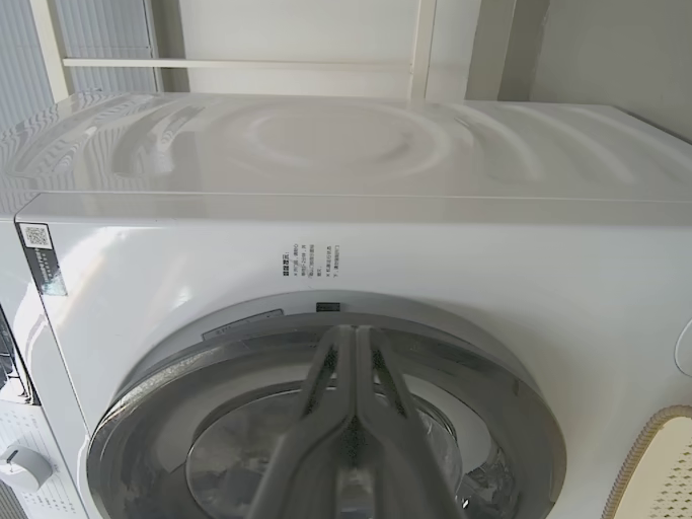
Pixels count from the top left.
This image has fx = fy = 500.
Between the point at 517,269 and the point at 174,475, which is at greater depth? The point at 174,475.
Straight-line distance, the point at 174,475 to the point at 215,494? 5.7 cm.
Measure the point at 491,216 to the point at 517,269, straight line. 4.7 cm.
Measure how far the point at 445,135 and the point at 690,490 are from each other. 44.0 cm.
Quick one: depth of the point at 491,216? 37.6 cm.
